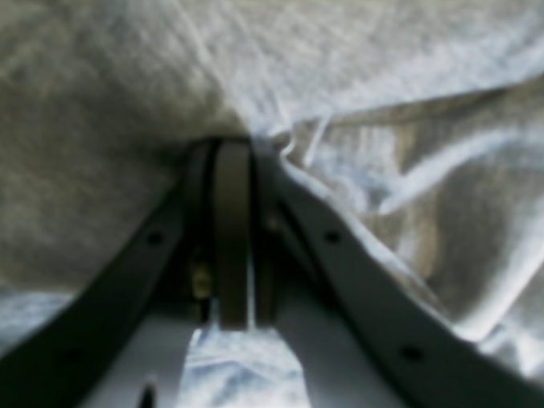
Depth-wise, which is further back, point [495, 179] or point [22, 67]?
The farther one is point [495, 179].
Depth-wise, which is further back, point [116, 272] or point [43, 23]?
The farther one is point [43, 23].
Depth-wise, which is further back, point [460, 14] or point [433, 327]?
The farther one is point [460, 14].
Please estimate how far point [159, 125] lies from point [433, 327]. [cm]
About 7.9 centimetres apart.
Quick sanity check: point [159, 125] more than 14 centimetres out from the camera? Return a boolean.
False
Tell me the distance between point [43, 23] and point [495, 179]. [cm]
Estimated: 13.5 centimetres.
